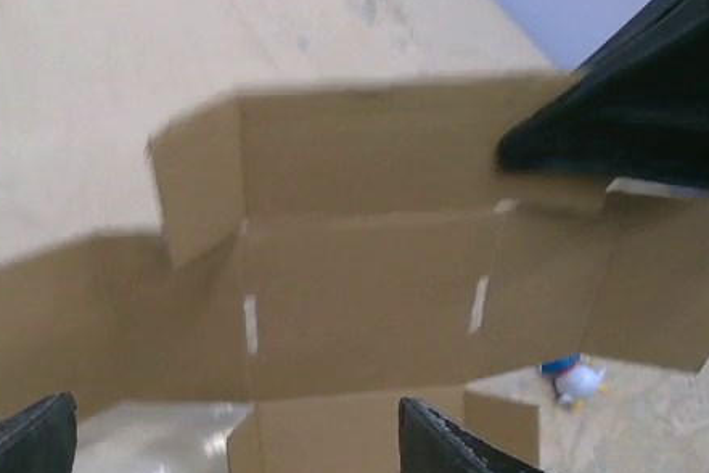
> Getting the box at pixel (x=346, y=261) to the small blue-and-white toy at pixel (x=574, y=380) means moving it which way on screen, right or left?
Right.
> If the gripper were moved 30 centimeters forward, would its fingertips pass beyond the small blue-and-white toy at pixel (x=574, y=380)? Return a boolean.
True
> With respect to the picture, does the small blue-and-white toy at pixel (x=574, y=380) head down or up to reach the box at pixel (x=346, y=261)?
Up.
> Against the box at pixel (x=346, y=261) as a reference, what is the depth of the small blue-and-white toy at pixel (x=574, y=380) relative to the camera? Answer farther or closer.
Farther.
